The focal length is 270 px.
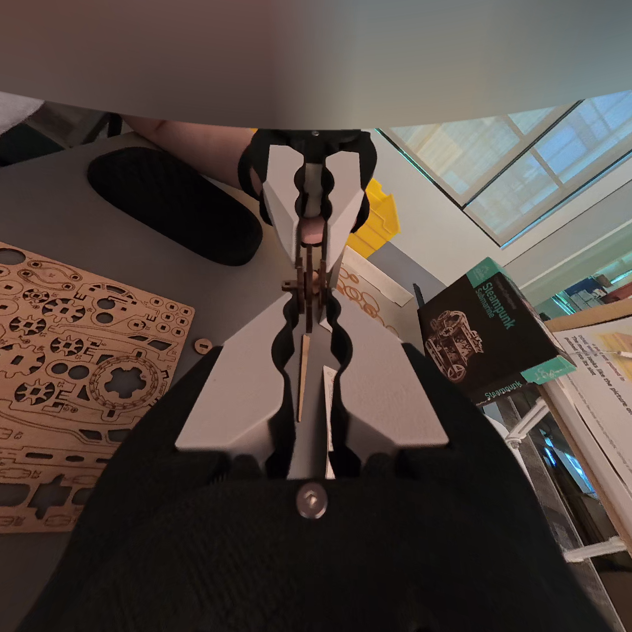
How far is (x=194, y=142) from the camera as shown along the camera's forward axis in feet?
1.073

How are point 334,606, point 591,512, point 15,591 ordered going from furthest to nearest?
1. point 591,512
2. point 15,591
3. point 334,606

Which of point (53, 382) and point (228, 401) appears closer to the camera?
point (228, 401)

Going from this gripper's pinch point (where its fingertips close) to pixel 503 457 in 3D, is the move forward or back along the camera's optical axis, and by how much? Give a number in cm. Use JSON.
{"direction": "back", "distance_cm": 9.2}

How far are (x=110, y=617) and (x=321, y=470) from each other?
222 mm

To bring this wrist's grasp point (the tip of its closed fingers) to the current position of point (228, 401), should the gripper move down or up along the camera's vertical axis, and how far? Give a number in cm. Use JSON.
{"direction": "down", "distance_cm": 3.7}

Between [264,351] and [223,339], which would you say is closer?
[264,351]

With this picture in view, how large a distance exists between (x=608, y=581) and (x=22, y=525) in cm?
288.0

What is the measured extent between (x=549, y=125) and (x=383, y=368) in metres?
3.366

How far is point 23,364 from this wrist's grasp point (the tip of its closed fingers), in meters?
0.182

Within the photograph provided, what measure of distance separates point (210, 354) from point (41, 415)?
14.5cm

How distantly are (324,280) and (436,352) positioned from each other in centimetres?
32.7

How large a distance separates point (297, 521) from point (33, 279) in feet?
0.833

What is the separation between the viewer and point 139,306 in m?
0.224

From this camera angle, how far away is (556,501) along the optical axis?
1.934 meters

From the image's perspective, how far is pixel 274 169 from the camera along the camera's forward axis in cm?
17.8

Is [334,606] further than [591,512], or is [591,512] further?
[591,512]

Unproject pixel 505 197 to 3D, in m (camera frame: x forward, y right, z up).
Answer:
(2.669, 1.910, 1.195)

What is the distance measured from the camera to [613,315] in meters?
0.340

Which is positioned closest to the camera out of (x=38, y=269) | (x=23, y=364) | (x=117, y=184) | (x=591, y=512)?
(x=23, y=364)

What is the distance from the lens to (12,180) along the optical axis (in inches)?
8.87

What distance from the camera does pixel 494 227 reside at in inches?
113.13

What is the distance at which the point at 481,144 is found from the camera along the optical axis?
240.3cm

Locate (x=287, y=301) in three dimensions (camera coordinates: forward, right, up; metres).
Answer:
(0.122, -0.013, 0.007)

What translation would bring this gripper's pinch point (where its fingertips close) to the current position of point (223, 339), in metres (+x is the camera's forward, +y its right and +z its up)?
(0.102, -0.088, -0.036)

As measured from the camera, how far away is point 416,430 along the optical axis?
0.219ft

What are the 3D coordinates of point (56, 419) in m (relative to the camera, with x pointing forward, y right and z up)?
(0.157, -0.153, -0.061)
